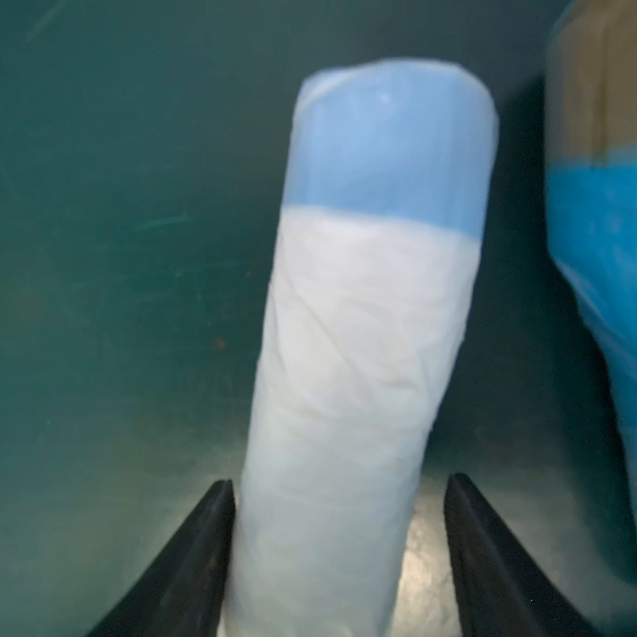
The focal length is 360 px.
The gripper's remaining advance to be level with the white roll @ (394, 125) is 0.014 metres.
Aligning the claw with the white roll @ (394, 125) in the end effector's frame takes 0.008 metres right and 0.086 metres up.
